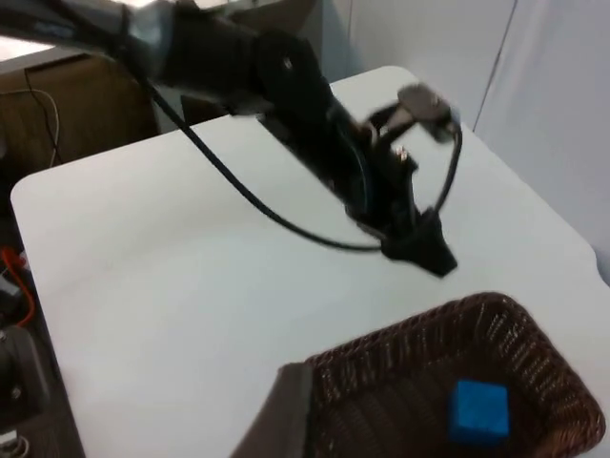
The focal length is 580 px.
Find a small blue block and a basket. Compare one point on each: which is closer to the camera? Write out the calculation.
Small blue block: at (479, 405), depth ≈ 60.2 cm
Basket: at (384, 385), depth ≈ 67.2 cm
Comparison: 60.2 < 67.2
Answer: small blue block
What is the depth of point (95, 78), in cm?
156.7
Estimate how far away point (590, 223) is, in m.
0.812
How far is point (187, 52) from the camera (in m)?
0.365
